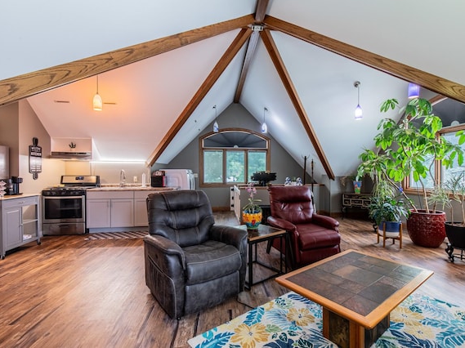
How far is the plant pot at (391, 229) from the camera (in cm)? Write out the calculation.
Edges: (377, 229), (401, 229)
Physical span ≈ 39.9 cm
Span in the image = 401 - 377 = 24 px
Focal length ≈ 240 px
Distance from the camera = focal length × physical span / span in the image = 240 × 39.9 / 24 = 399.0 cm
